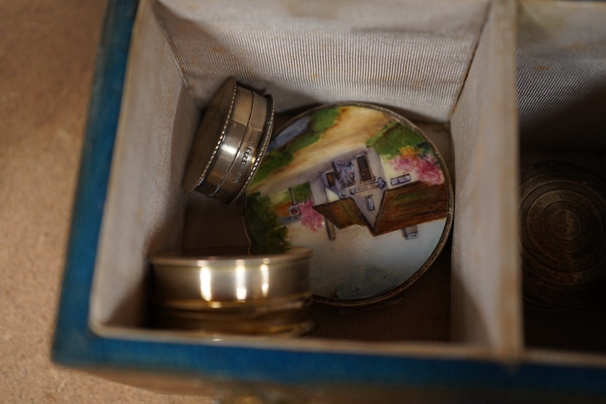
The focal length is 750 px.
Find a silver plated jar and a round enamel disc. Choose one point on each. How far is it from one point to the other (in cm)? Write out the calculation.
Silver plated jar: pixel (229, 142), depth ≈ 17.5 cm
Round enamel disc: pixel (353, 200), depth ≈ 18.7 cm
Difference across the image ≈ 3.2 cm
Depth difference = 18.7 - 17.5 = 1.2 cm
Distance = √(difference across the image² + depth difference²) = √(3.2² + 1.2²) = 3.4 cm
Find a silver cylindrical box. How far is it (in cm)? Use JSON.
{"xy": [232, 289], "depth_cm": 15.2}
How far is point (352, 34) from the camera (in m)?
0.170
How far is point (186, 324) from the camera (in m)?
0.154
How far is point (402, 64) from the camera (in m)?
0.178
